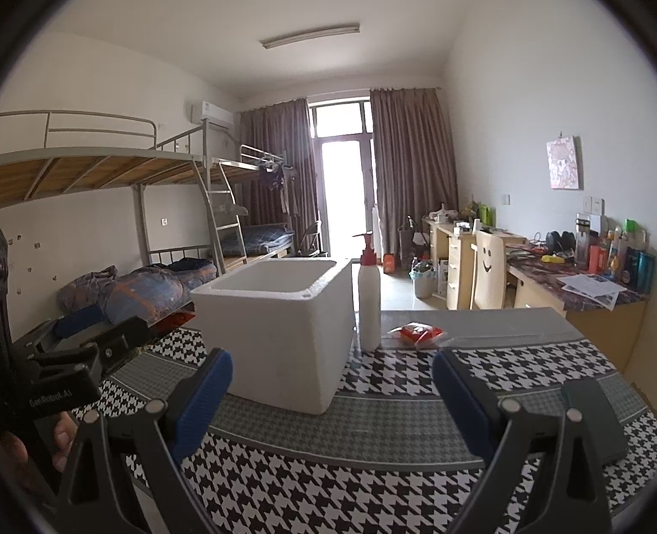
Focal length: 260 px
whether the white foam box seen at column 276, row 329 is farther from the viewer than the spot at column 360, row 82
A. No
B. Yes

A

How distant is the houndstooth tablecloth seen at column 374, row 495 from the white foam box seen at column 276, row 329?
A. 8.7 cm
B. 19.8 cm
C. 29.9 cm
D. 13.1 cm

B

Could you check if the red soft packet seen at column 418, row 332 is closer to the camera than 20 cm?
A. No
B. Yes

A

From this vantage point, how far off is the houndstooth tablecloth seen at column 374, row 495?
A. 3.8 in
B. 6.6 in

B

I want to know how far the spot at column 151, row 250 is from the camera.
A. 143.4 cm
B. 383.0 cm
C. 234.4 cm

C

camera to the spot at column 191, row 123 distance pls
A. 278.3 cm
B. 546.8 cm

A

